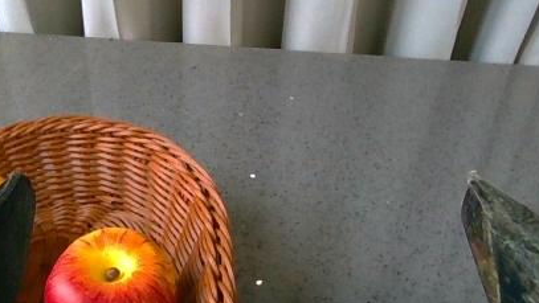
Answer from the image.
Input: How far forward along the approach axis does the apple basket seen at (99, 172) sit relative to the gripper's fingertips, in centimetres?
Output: 24
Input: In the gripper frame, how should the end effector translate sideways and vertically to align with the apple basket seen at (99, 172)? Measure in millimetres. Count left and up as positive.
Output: [83, -200]
